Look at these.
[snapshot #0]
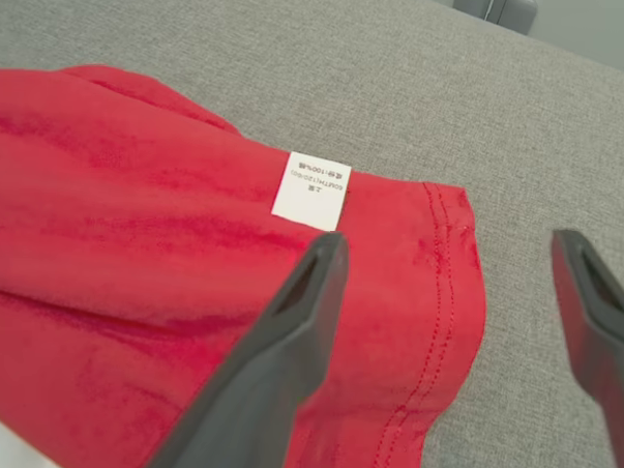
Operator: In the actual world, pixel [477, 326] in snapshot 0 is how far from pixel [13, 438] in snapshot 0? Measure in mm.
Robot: Roughly 159 millimeters
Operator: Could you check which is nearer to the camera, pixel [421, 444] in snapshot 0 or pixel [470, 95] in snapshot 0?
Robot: Pixel [421, 444] in snapshot 0
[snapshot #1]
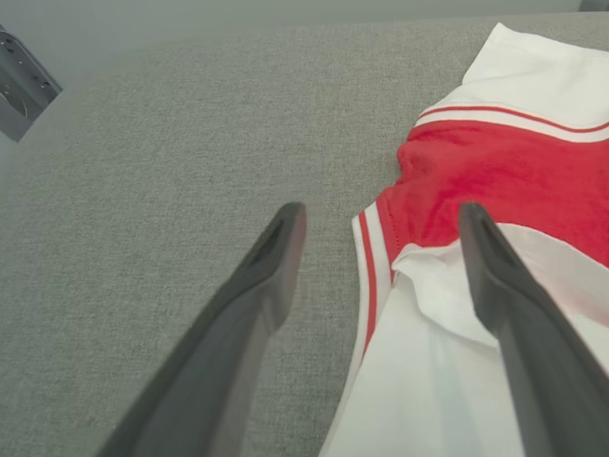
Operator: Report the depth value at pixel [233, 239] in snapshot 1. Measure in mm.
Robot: Roughly 220 millimeters
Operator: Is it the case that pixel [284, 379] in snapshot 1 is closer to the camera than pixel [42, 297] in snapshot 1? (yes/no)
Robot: Yes
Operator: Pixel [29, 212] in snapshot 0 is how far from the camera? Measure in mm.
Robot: Roughly 202 millimeters
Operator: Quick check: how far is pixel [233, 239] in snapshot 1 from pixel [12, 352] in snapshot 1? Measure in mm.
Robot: Roughly 123 millimeters
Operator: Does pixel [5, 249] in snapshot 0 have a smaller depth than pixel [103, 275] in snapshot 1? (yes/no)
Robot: Yes
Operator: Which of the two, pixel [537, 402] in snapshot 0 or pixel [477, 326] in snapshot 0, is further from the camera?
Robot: Pixel [537, 402] in snapshot 0
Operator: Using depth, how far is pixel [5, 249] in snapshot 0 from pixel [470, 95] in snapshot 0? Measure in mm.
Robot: Roughly 246 millimeters
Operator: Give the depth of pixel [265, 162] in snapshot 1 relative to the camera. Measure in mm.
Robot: Roughly 245 millimeters
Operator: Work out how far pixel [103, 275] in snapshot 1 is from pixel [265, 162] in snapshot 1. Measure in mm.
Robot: Roughly 108 millimeters
